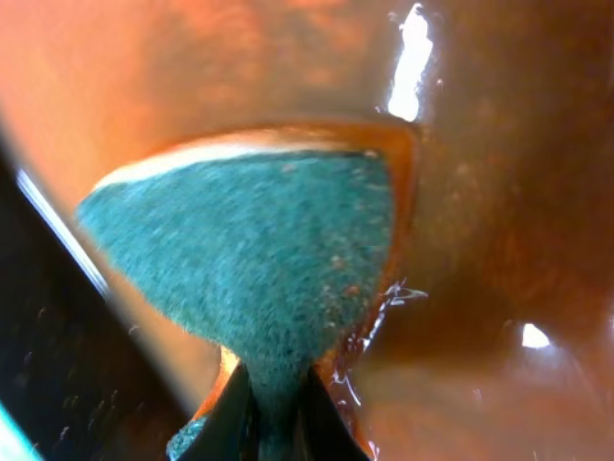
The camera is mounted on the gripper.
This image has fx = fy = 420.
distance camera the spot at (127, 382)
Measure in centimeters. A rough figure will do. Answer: Somewhere near 12 centimeters.
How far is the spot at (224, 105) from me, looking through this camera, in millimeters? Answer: I'd estimate 84 millimeters.
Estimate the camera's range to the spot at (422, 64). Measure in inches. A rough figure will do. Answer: Roughly 3 inches from the viewpoint.
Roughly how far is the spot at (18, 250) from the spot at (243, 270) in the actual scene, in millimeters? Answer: Looks like 72 millimeters.
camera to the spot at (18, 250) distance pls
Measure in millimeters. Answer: The camera is 108 millimeters from the spot at (18, 250).
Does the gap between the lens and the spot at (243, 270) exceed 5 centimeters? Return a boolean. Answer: True
